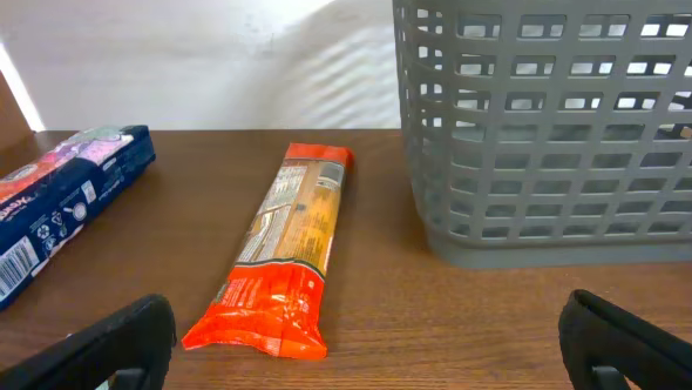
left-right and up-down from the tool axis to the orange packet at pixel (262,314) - 0.078 m to the left, then 0.127 m down
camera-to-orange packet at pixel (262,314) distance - 0.263 m
